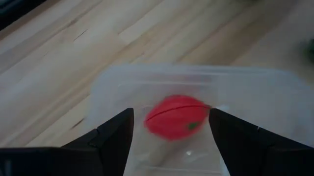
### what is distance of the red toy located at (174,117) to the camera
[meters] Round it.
0.16 m

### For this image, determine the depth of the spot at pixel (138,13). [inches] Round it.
10 in

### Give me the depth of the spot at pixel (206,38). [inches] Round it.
9 in

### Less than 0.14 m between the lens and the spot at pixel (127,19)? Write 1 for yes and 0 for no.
0

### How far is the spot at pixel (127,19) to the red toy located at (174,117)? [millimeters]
178 mm

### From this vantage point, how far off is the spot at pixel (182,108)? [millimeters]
163 mm

